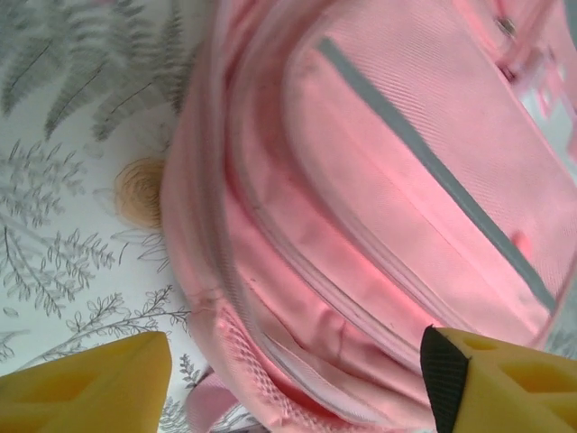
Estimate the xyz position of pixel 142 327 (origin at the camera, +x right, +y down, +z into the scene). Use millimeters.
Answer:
(-79, 58, 186)

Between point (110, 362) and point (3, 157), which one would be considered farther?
point (3, 157)

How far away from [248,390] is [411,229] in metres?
0.115

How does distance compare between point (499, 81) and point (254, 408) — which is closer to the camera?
point (254, 408)

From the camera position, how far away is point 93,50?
182 mm

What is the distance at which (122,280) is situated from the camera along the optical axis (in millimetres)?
182

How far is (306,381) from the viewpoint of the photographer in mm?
151

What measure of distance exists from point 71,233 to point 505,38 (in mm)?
292

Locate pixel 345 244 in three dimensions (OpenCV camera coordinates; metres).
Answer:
(0.027, 0.013, 0.173)

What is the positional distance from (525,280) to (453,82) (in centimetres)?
12.6

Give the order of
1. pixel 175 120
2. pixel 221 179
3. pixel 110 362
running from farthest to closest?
pixel 175 120 → pixel 221 179 → pixel 110 362

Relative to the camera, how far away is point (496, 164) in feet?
0.711

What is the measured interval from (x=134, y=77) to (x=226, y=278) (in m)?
0.127

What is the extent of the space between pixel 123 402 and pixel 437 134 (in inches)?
7.65

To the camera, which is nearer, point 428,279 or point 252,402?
point 252,402

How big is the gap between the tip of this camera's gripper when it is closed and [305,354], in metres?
0.071

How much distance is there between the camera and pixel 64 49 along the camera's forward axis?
0.175 meters

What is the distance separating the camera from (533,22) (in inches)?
10.14

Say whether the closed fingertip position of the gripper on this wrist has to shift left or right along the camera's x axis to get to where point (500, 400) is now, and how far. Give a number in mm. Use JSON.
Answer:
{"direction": "right", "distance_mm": 35}

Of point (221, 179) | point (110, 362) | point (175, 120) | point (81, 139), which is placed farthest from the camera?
point (175, 120)

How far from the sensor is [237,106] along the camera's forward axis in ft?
0.503

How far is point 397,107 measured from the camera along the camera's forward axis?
0.183 metres

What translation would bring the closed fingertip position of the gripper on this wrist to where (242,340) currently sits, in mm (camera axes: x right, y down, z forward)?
(-23, 18, 54)

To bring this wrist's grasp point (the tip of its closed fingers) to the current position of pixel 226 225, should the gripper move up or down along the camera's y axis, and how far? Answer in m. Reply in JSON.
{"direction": "up", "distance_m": 0.031}

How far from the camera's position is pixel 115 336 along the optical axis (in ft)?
0.588

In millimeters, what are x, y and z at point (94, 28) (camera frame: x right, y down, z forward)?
(-104, -99, 182)

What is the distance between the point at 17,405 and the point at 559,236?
0.283 meters
